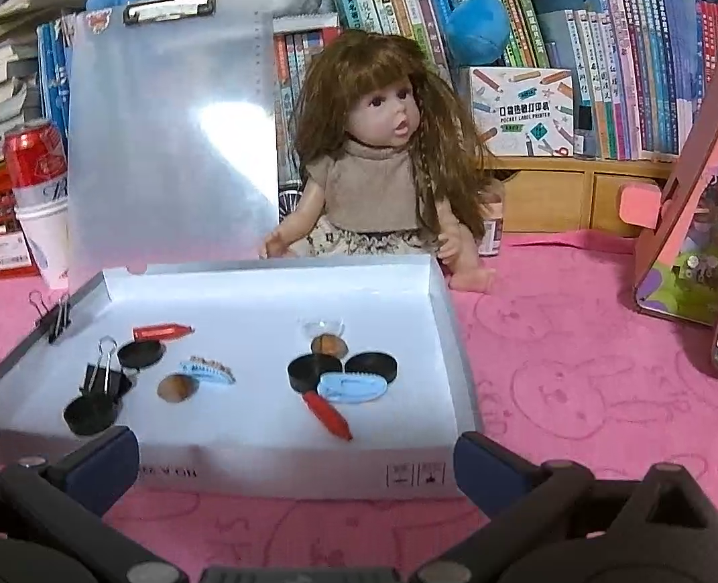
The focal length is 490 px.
[request] Find the distance between the spot at pixel (487, 85) and the camera. I need it in mm.
[reply] 480 mm
[request] Range to the spot at pixel (367, 423)? I need it in mm.
[reply] 274 mm
[request] camera to the spot at pixel (436, 534) distance pls
I need it in mm.
[reply] 206 mm
[request] Of the spot at pixel (182, 525) and the spot at pixel (592, 86), which has the smaller depth?
[reply] The spot at pixel (182, 525)
[request] Tell me how far into the scene the spot at pixel (24, 73) sits, measured from the camera. I need it in mm.
[reply] 440 mm
